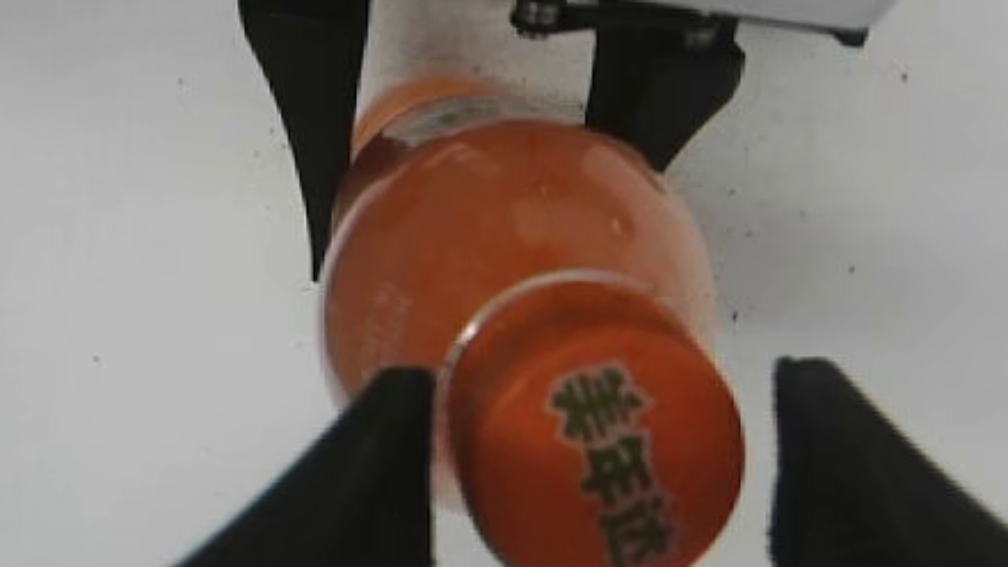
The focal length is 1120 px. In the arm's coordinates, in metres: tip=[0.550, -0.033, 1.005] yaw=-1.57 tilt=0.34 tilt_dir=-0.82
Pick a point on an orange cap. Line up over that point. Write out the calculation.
Orange cap: pixel (595, 440)
Going straight down, the gripper lands at: (611, 453)
Offset right in the image ≈ -0.004 m
Offset up in the image ≈ 0.005 m
Image right, in the arm's axes = (cos(yaw), sin(yaw)) = (cos(-1.57), sin(-1.57)) = (0.001, -1.000)
Image up, in the arm's axes = (-sin(yaw), cos(yaw)) = (1.000, 0.001)
Move = offset right * image right + offset up * image up = -0.004 * (0.001, -1.000) + 0.005 * (1.000, 0.001) = (0.005, 0.004) m
New position = tip + move = (0.550, -0.033) + (0.005, 0.004) = (0.555, -0.029) m
Length of the move = sqrt(0.005^2 + 0.004^2) = 0.006 m
Lined up already (within 0.02 m)? 0.006 < 0.02, so yes
